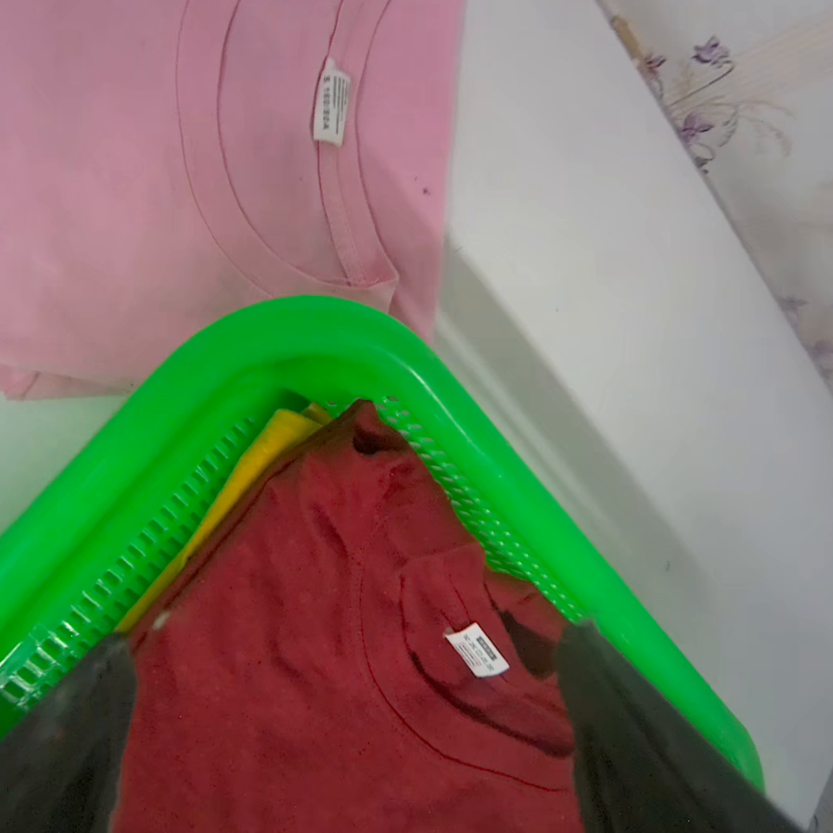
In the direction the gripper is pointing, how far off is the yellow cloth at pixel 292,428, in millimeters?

125mm.

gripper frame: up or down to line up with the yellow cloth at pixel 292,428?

Down.

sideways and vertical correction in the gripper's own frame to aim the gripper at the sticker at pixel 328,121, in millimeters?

Left: 13mm / up: 63mm.

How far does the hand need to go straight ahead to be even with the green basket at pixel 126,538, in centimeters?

7.7cm.

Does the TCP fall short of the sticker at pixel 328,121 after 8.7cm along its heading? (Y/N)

Y.

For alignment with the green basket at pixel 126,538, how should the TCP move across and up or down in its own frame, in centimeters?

Left: 8.0cm / down: 5.1cm.

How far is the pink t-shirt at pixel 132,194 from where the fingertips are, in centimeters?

19.5cm.

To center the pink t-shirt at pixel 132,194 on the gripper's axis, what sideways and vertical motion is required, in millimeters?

Left: 93mm / up: 41mm.

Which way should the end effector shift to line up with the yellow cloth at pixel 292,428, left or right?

Left.

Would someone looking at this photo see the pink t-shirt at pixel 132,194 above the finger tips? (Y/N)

Y.

